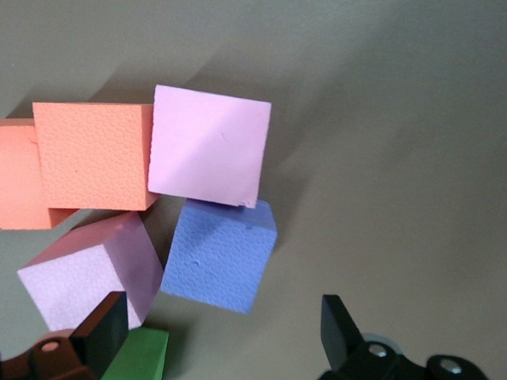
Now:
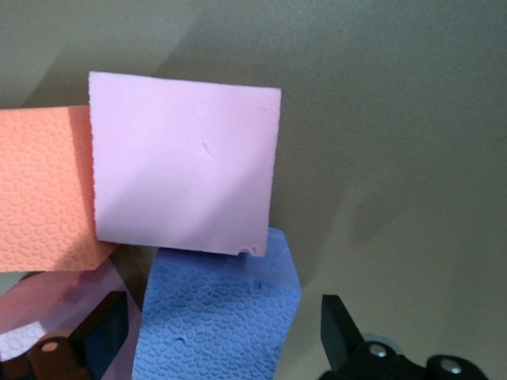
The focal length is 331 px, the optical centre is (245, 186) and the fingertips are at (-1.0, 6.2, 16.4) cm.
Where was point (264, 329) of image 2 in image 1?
[251, 258]
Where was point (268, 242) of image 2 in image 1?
[258, 202]
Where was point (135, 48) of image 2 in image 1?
[173, 66]
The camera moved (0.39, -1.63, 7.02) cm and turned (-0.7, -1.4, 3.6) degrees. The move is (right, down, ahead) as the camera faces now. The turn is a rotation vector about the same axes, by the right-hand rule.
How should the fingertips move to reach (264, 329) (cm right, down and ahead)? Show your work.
Same point in image 1: (251, 258)
Lens distortion: small
Corrected for the turn = (251, 258) rotated by (0.7, 1.4, -3.6) degrees = (263, 253)
Shift in y = 253 − 329 = -76 px
Pixels from centre = 253 − 186 = 67 px
Depth = (focal length × move down − pixels from centre × move ahead) / shift = (331 × (-1.63) − 67 × 7.02) / (-76) = (-539.53 − 470.34) / (-76) = -1009.87 / (-76) = 13.3 cm
Right of the camera = (x − centre x) × depth / focal length = (264 − 245) × 13.3 / 331 = 0.8 cm
Down from the camera = (y − centre y) × depth / focal length = (329 − 186) × 13.3 / 331 = 5.7 cm
From the fingertips = (right, down, depth) − fingertips = (0.8, 5.7, 13.3) − (-1.0, 6.2, 16.4) = (1.8, -0.5, -3.1) cm
Is that point where the fingertips would close? maybe
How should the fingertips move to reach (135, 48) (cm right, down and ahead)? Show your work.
Same point in image 1: (173, 66)
Lens distortion: small
Corrected for the turn = (173, 66) rotated by (0.7, 1.4, -3.6) degrees = (174, 67)
Shift in x = 174 − 135 = 39 px
Pixels from centre = 174 − 245 = -71 px
Depth = (focal length × move right − pixels from centre × move ahead) / shift = (331 × 0.39 − (-71) × 7.02) / 39 = (129.09 − (-498.42)) / 39 = 627.51 / 39 = 16.1 cm
Right of the camera = (x − centre x) × depth / focal length = (135 − 245) × 16.1 / 331 = -5.4 cm
Down from the camera = (y − centre y) × depth / focal length = (48 − 186) × 16.1 / 331 = -6.7 cm
From the fingertips = (right, down, depth) − fingertips = (-5.4, -6.7, 16.1) − (-1.0, 6.2, 16.4) = (-4.4, -12.9, -0.3) cm
Is that point where the fingertips would close? no
